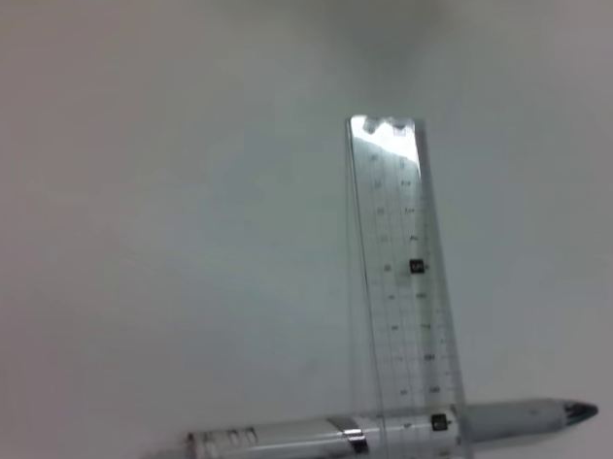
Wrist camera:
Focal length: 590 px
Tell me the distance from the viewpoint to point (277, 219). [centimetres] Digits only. 20.2
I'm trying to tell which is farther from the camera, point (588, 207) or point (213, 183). point (588, 207)
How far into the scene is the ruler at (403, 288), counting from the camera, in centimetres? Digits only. 21.0
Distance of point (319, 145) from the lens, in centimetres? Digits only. 21.1
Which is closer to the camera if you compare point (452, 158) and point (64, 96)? point (64, 96)
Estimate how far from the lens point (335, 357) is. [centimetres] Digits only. 19.9
